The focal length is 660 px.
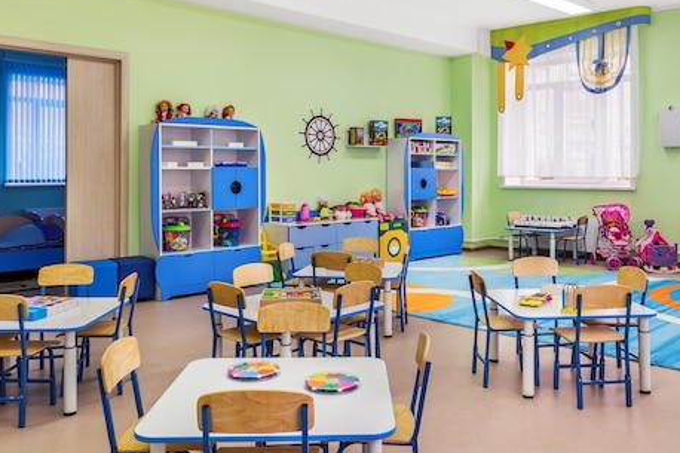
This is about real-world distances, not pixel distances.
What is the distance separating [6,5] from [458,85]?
290 inches

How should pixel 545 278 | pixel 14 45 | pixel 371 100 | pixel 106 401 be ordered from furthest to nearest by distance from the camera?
pixel 371 100 > pixel 545 278 > pixel 14 45 > pixel 106 401

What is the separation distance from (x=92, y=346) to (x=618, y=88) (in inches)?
330

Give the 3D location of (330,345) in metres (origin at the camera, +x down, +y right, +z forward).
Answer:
(0.90, -0.07, 5.11)

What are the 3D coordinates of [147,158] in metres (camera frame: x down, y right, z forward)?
(-0.80, -2.24, 7.79)

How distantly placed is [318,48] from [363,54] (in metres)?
0.91

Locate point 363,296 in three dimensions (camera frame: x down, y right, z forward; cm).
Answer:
(46, 16, 443)

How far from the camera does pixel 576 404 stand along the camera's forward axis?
4324 millimetres

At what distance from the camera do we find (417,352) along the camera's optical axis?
3.01m

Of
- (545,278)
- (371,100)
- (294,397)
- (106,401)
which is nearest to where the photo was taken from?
(294,397)

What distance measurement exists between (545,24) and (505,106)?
151cm

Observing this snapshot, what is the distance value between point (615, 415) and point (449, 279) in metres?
4.74

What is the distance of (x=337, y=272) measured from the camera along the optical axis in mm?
5694

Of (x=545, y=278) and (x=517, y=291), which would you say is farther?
(x=545, y=278)

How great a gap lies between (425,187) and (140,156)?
4704 millimetres

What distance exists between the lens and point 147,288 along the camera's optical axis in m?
7.66

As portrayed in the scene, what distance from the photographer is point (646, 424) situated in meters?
3.98

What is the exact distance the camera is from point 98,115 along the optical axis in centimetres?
779

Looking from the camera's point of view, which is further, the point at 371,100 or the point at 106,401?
the point at 371,100

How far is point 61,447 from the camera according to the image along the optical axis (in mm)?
3774

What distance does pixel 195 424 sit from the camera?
2.34 meters

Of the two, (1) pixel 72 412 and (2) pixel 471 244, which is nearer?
(1) pixel 72 412

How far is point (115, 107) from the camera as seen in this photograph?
25.9 ft
